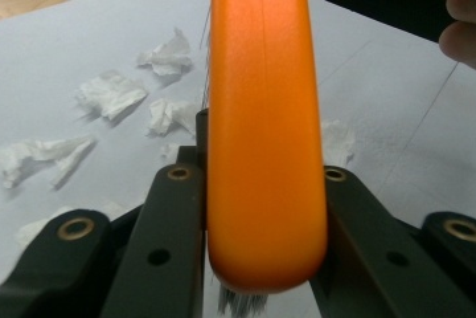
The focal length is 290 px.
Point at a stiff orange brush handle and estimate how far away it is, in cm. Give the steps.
Position in the image: (266, 196)
Opposite edges: (209, 147), (320, 147)
Size in the image = 320 - 209 = 111 px
Real size: about 2.8 cm
Distance from the camera = focal length * real size / size in the image = 290 * 2.8 / 111 = 7.3 cm
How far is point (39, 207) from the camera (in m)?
0.17
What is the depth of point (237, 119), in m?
0.07
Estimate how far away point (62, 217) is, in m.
0.07
